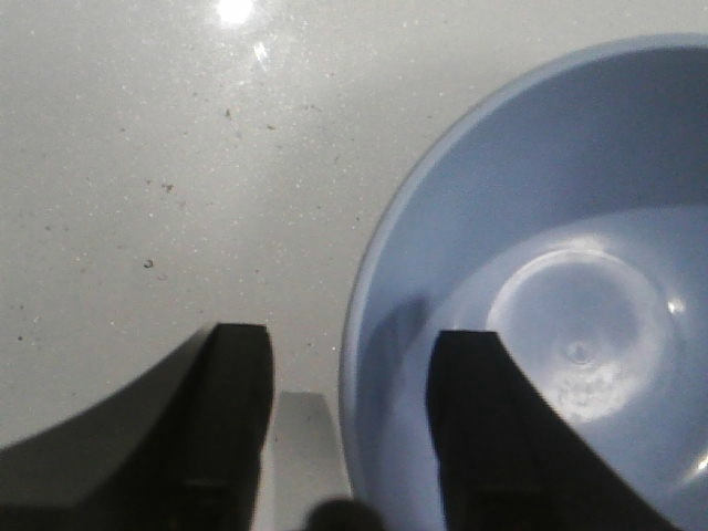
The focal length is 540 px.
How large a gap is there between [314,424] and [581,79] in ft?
0.35

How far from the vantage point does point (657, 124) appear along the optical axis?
4.82 inches

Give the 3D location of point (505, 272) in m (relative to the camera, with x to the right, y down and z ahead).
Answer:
(0.041, 0.008, 0.149)

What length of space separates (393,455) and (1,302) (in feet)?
0.38

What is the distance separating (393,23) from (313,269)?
0.243 feet

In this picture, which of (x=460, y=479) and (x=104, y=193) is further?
(x=104, y=193)

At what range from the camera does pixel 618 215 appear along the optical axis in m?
0.15

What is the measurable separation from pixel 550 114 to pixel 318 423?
0.325 ft

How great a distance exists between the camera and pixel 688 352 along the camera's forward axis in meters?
0.15

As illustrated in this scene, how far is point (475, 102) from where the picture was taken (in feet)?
0.51

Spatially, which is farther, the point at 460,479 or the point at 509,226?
the point at 509,226

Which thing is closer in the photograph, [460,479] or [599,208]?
[460,479]

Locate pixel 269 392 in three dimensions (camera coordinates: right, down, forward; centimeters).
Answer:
(-1.7, 3.0, 11.0)

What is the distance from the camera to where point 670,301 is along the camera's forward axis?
0.489 ft

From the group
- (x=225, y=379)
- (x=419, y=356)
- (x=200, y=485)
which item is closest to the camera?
(x=200, y=485)

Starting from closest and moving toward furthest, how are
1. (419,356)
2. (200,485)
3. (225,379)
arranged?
(200,485), (225,379), (419,356)

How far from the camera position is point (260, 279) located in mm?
153

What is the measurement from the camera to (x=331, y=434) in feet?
0.50

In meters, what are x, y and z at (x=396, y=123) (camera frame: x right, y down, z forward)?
(0.012, -0.034, 0.156)

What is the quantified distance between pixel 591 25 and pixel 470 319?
9.1 centimetres

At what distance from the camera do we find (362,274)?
0.10 metres

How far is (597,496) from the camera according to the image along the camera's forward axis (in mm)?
72

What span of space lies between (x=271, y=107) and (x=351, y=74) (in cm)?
2.5
